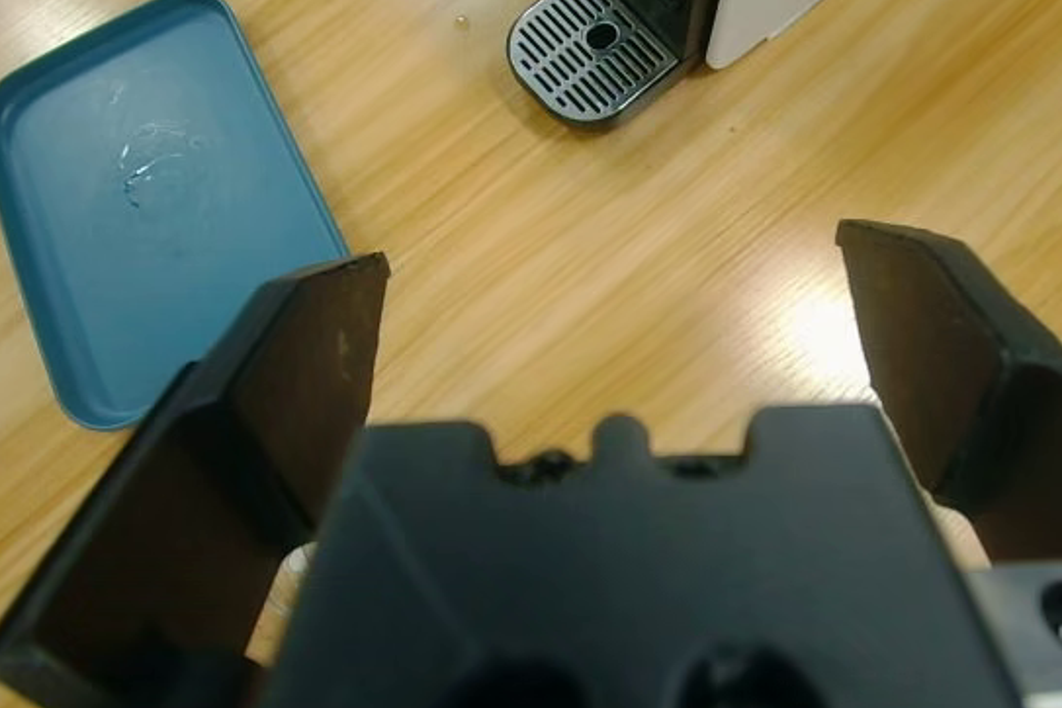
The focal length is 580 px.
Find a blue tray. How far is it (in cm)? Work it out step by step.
Location: (155, 192)
Opposite edges: (16, 272), (290, 138)
Apparent span = sqrt((290 - 16)**2 + (272 - 138)**2) = 305 px
True span ~ 17.1 cm
Depth = focal length * true span / apparent span = 580 * 17.1 / 305 = 32.5 cm
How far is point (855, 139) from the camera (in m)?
0.345
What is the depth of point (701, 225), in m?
0.335
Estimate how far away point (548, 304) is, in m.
0.327
